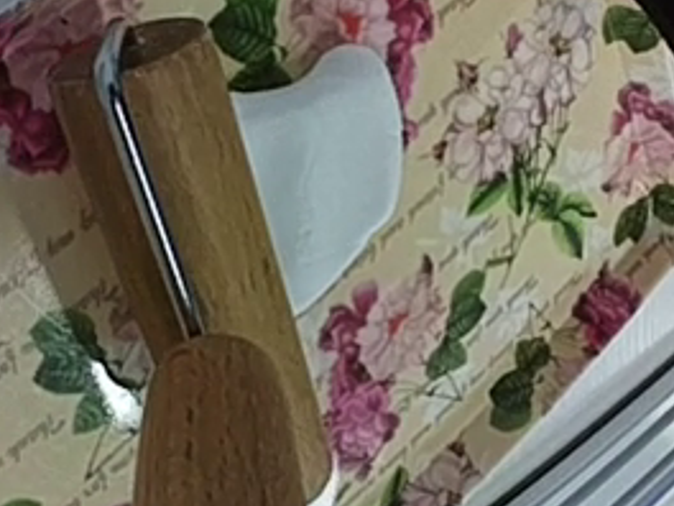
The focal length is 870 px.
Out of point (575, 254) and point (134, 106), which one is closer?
point (134, 106)

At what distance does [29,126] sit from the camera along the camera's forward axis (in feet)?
0.572

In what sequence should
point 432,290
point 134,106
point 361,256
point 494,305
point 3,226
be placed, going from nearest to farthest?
point 134,106
point 3,226
point 361,256
point 432,290
point 494,305

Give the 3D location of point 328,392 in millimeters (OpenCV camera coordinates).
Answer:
(-2, 40, 249)

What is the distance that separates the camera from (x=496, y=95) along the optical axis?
0.252 m

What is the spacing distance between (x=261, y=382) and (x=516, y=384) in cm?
18.6

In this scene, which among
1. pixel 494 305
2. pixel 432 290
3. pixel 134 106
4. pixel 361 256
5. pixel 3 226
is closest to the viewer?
pixel 134 106

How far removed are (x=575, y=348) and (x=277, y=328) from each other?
0.584 feet

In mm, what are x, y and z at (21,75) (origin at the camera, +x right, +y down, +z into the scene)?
(-65, -37, 170)

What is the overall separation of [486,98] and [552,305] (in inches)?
3.45

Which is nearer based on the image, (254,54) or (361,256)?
(254,54)

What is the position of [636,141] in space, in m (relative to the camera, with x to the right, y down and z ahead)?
(0.110, -0.040, 0.303)

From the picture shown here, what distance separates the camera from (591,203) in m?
0.298

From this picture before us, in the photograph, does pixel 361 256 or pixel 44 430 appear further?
pixel 361 256

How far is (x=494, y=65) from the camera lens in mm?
248

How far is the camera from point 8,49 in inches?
6.55

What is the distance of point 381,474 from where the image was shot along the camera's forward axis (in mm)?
276

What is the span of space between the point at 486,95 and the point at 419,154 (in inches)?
1.14

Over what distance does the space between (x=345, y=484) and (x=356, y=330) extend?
5.5 cm

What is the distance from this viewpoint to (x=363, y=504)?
0.277 m

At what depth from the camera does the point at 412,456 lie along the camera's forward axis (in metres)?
0.281

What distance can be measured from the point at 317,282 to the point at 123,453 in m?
0.067

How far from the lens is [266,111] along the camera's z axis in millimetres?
202
